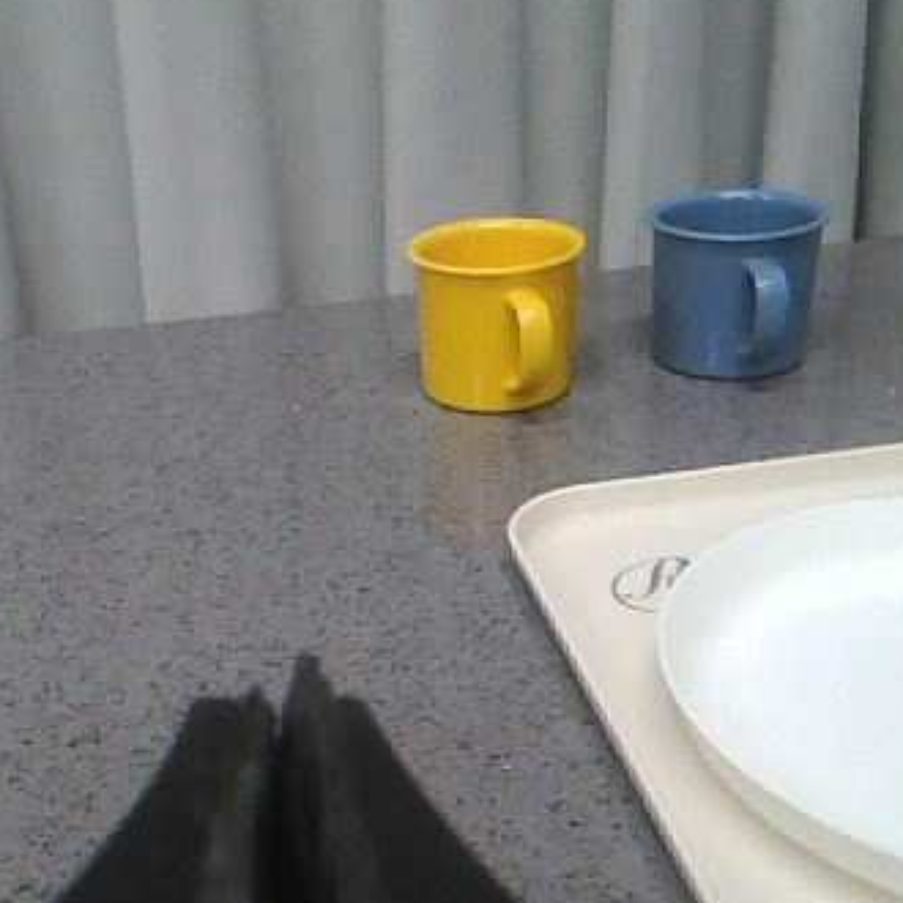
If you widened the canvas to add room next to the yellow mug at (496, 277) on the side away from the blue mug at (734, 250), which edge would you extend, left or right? left
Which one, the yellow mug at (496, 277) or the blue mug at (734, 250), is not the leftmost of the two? the blue mug
